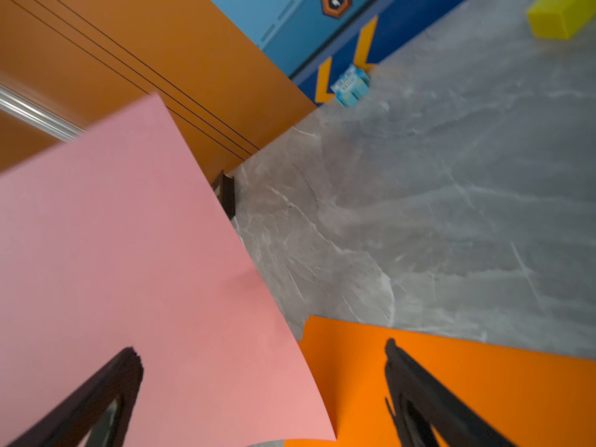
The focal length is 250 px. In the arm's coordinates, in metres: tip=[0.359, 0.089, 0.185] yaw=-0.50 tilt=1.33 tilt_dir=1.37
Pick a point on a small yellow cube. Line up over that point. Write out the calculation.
Small yellow cube: pixel (558, 17)
Spot straight below the gripper: (451, 408)
Offset right in the picture: about 0.194 m
Offset up in the picture: about 0.227 m
Picture right, in the arm's axes = (cos(yaw), sin(yaw)) = (cos(-0.50), sin(-0.50)) = (0.878, -0.479)
Picture up, in the arm's axes = (-sin(yaw), cos(yaw)) = (0.479, 0.878)
Move = offset right * picture right + offset up * picture up = 0.194 * (0.878, -0.479) + 0.227 * (0.479, 0.878) = (0.279, 0.106) m
Goal = tip + move = (0.359, 0.089) + (0.279, 0.106) = (0.638, 0.195) m
Length of the move = sqrt(0.279^2 + 0.106^2) = 0.298 m
Lined up to begin with (within 0.02 m)? 0.298 >= 0.02, so no
